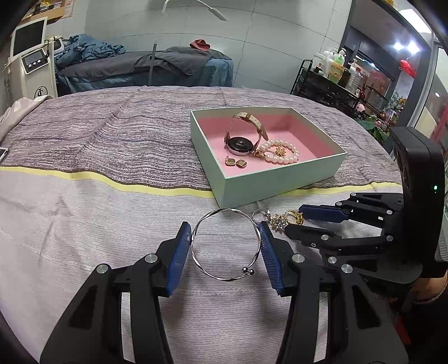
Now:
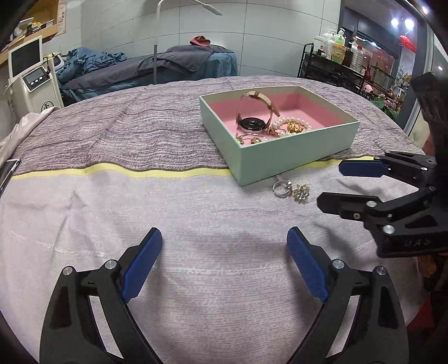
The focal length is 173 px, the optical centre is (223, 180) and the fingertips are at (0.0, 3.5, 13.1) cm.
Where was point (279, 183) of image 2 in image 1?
[259, 210]
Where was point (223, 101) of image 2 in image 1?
[213, 118]
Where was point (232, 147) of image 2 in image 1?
[216, 172]
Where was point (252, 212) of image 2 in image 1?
[230, 237]
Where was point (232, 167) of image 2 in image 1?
[215, 189]
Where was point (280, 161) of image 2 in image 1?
[263, 189]
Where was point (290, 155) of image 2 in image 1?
[273, 184]
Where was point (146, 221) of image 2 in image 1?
[130, 239]
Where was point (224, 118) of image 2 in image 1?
[213, 134]
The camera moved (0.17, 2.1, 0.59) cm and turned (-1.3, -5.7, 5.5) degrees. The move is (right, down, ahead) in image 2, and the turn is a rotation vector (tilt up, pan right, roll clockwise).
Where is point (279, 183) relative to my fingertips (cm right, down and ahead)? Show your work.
Same point in image 1: (259, 210)
Lens distortion: small
With the camera's turn undone = (259, 210) rotated by (1.3, 5.7, -5.5) degrees = (280, 202)
Parallax in y = 202 - 183 = 19 px
Pixels from centre = 202 - 180 = 22 px
Depth = (focal length × move down - pixels from centre × move ahead) / parallax = (173 × 2.1 - 22 × 0.59) / 19 = (363.3 - 12.98) / 19 = 350.32 / 19 = 18.4 cm
Right of the camera ≈ 6.2 cm
Down from the camera ≈ 0.3 cm
Offset = (right, down, depth) - fingertips = (6.2, 0.3, 18.4) - (0.0, 3.5, 13.1) = (6.2, -3.2, 5.3) cm
Would the fingertips close on that exact spot? no
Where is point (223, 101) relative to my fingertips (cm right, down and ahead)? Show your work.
Same point in image 1: (213, 118)
Lens distortion: too large to triangulate
Depth by eye ≈ 25.2 cm
Right of the camera ≈ 0.0 cm
Down from the camera ≈ -12.5 cm
Offset = (right, down, depth) - fingertips = (0.0, -12.5, 25.2) - (0.0, 3.5, 13.1) = (0.0, -16.0, 12.1) cm
Would the fingertips close on that exact spot? no
